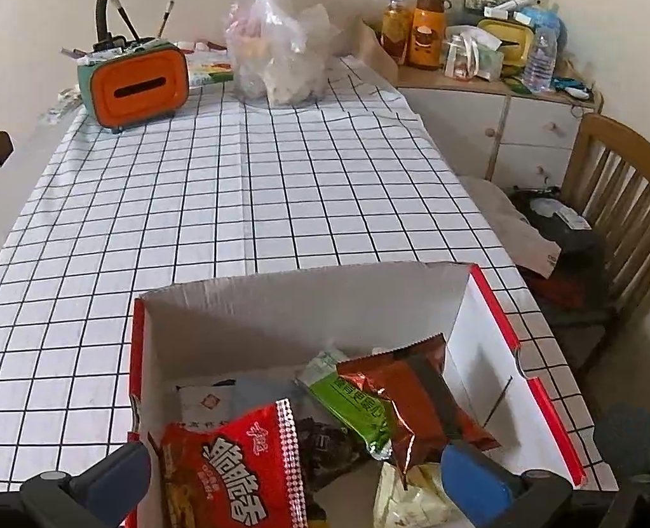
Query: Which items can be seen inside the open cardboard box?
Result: Red, green, orange-brown, dark and pale yellow packets
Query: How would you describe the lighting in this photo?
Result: The scene is adequately lit, with the tabletop clearly visible.
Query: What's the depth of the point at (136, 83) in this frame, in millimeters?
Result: 782 mm
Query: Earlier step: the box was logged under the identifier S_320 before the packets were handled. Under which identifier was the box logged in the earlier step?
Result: S_320
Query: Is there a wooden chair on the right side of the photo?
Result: Yes, there is.
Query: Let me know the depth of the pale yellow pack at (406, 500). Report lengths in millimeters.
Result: 292 mm
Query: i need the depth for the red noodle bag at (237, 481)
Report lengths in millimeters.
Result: 284 mm
